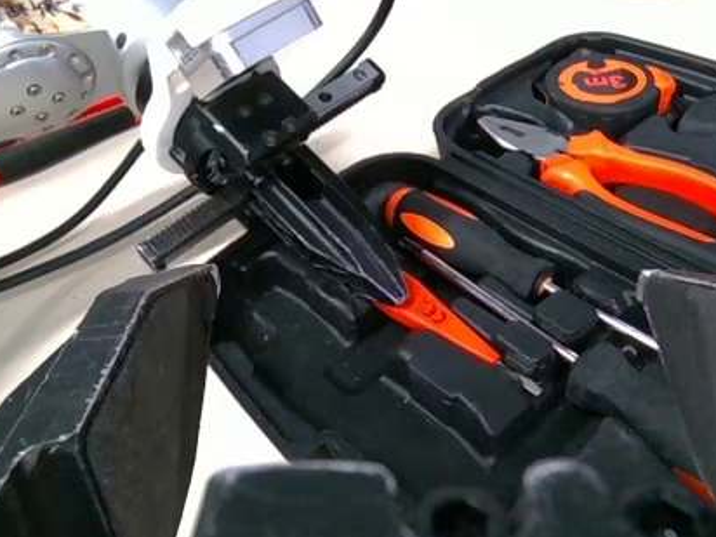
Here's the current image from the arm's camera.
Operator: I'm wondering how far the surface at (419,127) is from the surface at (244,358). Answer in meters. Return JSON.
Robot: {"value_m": 0.171}
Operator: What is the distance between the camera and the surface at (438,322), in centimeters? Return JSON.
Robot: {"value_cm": 25.1}
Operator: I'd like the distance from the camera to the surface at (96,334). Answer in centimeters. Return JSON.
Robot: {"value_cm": 7.1}
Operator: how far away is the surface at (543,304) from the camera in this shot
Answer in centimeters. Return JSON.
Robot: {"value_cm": 24.8}
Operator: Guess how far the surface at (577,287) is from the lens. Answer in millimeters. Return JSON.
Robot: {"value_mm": 250}
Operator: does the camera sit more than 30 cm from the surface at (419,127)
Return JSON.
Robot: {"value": true}
